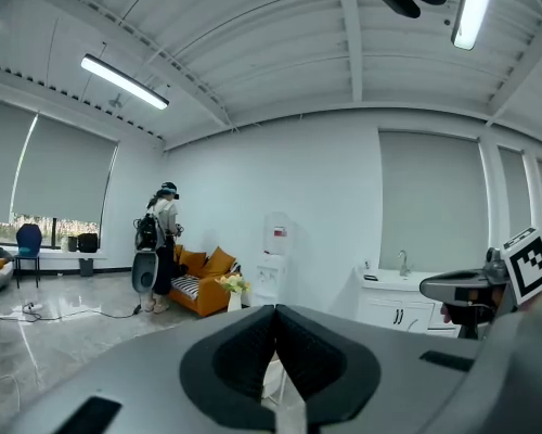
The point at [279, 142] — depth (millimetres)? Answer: 2140 millimetres
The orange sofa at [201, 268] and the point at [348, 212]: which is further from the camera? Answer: the orange sofa at [201, 268]
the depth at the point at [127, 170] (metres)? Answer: 2.621 metres
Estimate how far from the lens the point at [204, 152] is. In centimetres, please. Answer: 274.5 centimetres
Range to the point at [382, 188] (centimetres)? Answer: 155.6 centimetres
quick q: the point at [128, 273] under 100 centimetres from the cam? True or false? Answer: false
